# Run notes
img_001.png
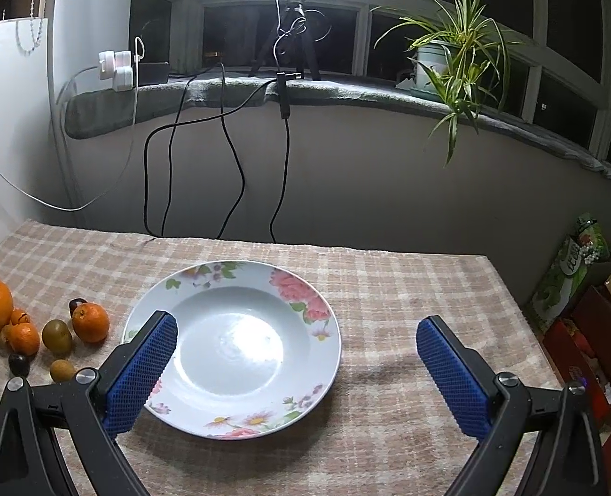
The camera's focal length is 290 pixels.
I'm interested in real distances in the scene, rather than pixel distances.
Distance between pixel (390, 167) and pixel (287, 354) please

They're about 34.4 centimetres apart.

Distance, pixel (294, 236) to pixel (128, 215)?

~34.1 centimetres

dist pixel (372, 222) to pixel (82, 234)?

48.6 centimetres or so.

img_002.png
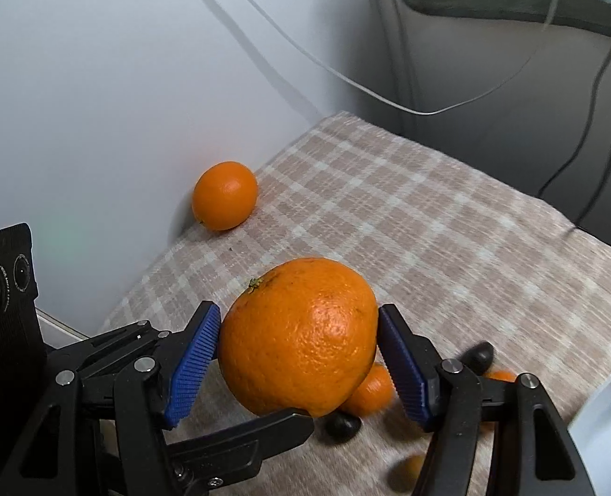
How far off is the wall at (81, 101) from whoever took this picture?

Roughly 17.8 centimetres from the viewpoint.

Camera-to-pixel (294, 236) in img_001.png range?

About 52.4 centimetres.

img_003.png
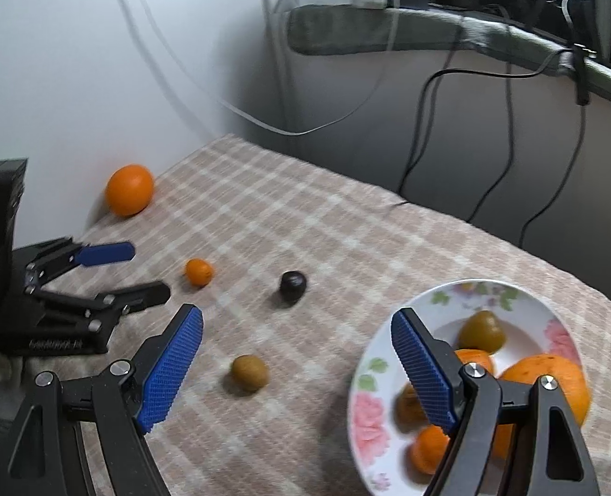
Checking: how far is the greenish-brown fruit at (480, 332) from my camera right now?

Around 16.1 centimetres.

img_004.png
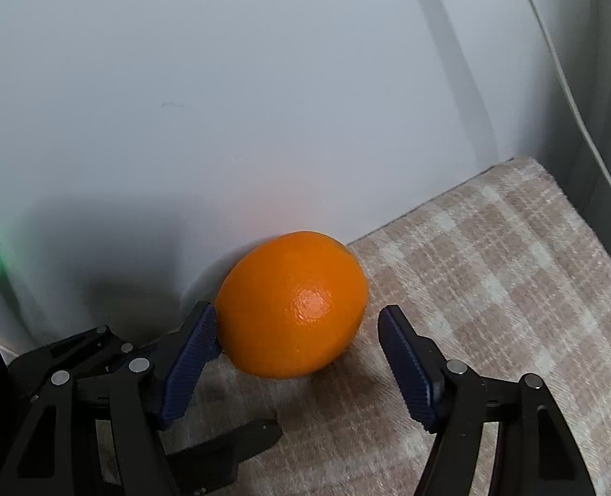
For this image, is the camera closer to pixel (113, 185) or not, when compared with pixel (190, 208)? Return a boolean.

True

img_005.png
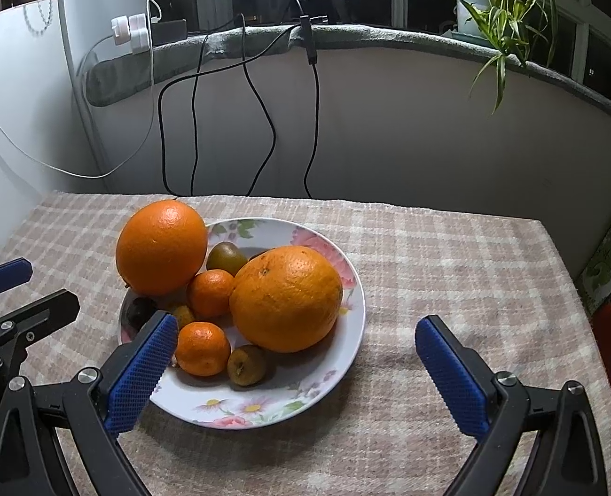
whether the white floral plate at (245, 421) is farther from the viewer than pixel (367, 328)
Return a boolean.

False

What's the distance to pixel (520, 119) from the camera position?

31.9 centimetres.

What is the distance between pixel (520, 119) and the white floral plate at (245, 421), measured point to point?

roughly 49.8 centimetres

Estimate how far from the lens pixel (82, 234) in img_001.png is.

Depth: 34.5 centimetres.

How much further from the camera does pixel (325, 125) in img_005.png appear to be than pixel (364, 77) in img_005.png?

The gap is 5.9 centimetres.

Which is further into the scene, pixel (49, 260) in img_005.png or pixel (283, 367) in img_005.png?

I'd go with pixel (49, 260) in img_005.png.

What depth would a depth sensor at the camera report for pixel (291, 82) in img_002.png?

Looks like 31.0 centimetres.

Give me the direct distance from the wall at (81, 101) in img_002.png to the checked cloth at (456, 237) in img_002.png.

Looks like 35.1 centimetres.

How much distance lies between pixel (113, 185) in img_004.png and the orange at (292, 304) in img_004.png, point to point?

8.9 centimetres

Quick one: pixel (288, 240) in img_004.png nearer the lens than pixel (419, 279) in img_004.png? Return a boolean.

True

